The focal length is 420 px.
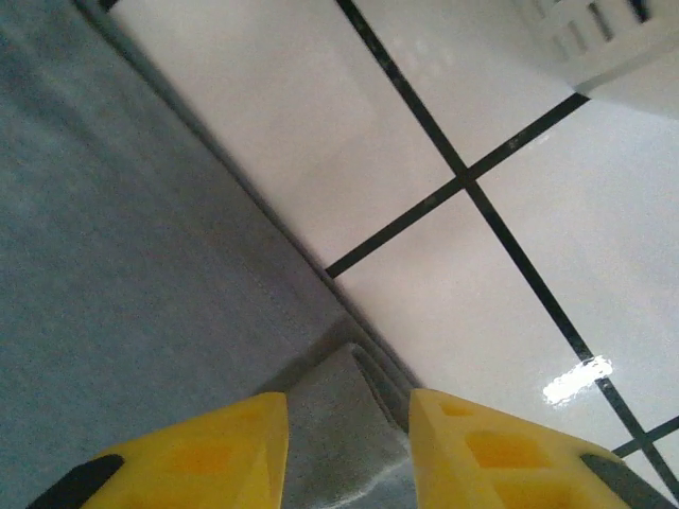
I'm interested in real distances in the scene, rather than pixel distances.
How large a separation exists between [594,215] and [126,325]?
0.480 feet

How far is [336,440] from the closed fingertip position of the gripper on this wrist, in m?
0.041

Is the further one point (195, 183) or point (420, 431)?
point (195, 183)

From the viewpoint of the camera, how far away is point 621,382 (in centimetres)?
12.7

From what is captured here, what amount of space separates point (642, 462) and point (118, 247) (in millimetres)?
179

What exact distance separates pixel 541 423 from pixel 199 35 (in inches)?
6.09

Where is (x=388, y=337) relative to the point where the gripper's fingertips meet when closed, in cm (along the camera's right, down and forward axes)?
(1.3, -1.0, 3.6)

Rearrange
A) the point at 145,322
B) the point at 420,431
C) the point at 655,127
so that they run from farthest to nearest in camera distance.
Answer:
the point at 145,322 > the point at 655,127 > the point at 420,431

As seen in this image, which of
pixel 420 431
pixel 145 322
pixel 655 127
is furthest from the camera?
pixel 145 322

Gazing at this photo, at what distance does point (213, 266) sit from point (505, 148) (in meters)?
0.092

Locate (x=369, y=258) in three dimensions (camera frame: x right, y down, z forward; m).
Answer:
(0.009, 0.000, 0.125)

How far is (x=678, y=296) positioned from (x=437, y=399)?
0.089 m

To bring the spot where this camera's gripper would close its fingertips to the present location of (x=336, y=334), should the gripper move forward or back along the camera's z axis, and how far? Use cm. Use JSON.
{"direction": "forward", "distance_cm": 3.7}

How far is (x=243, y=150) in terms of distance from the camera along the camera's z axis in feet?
0.399

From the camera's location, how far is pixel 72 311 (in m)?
0.136

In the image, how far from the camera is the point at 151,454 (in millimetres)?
66

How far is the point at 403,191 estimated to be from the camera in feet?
0.396

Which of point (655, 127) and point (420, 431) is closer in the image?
point (420, 431)

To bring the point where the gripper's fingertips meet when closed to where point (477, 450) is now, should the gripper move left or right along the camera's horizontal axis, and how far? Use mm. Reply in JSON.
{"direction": "right", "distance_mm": 20}

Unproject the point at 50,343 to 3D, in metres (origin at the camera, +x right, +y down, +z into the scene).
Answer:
(-0.096, 0.028, 0.139)

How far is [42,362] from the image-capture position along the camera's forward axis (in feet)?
0.460

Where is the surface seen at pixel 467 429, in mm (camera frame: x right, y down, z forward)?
(22, 29, 71)

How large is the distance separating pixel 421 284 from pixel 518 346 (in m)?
0.035

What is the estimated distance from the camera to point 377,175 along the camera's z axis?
120mm

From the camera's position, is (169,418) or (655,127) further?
(169,418)

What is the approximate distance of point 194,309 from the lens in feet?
0.434

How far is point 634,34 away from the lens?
10.5cm
